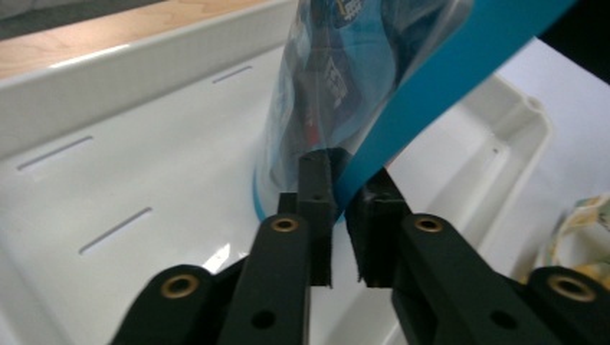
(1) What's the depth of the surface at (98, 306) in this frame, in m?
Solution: Depth: 0.131 meters.
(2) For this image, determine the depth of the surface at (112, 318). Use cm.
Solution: 13.0 centimeters.
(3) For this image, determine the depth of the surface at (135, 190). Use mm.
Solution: It's about 161 millimeters away.
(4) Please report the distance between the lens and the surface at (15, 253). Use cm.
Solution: It's roughly 13.3 centimeters from the lens.
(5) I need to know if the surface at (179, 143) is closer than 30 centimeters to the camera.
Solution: Yes.
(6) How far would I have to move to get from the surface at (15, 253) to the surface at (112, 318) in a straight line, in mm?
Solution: It's about 51 millimeters.
